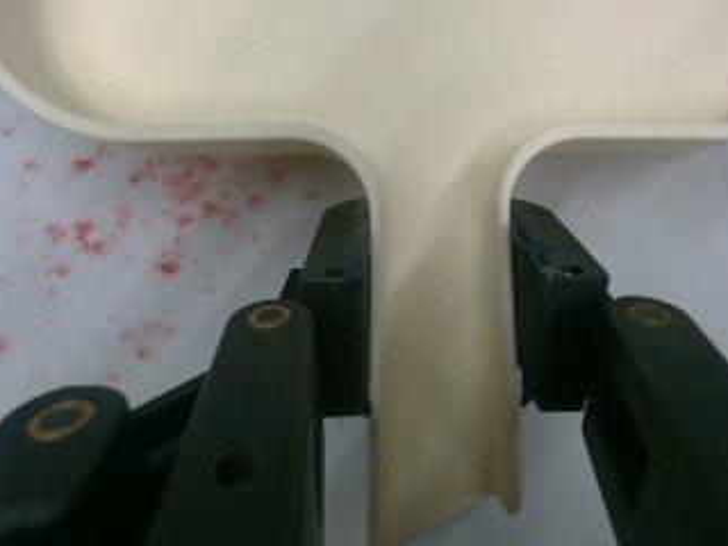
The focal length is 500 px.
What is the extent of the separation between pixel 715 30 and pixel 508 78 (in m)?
0.045

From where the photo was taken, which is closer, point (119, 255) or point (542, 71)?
point (542, 71)

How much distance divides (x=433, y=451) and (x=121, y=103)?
0.094m

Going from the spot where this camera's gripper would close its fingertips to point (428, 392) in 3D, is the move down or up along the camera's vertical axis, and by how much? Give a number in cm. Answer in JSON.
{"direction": "down", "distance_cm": 2.9}

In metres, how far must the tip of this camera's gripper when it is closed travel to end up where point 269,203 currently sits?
0.040

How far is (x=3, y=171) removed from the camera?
0.124 m

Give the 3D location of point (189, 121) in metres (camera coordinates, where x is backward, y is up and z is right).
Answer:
(-0.103, 0.031, -0.035)

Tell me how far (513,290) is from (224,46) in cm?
7.5

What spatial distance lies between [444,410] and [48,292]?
98 millimetres

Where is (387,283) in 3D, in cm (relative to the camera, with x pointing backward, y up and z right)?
(-10.0, -0.2, 0.5)

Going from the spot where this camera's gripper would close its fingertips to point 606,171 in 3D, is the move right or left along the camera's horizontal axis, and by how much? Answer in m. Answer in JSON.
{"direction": "right", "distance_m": 0.043}

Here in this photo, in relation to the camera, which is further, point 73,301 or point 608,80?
point 73,301

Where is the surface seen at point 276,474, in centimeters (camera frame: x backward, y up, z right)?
(-4.8, -1.9, -0.8)

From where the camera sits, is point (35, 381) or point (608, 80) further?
point (35, 381)

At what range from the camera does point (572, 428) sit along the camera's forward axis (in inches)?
4.41

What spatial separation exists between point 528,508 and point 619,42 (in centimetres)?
10.7

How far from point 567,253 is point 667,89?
5.1 cm

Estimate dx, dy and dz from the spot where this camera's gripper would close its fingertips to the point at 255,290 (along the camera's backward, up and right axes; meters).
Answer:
(-0.013, -0.009, -0.040)

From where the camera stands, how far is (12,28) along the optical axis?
99mm

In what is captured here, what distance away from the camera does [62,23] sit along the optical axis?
4.09 inches

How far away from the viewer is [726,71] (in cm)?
9.6

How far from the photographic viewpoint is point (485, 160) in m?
0.099

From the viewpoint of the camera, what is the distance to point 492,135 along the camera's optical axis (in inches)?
3.89

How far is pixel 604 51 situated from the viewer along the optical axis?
3.82 inches

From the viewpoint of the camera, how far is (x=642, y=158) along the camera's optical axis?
111 millimetres
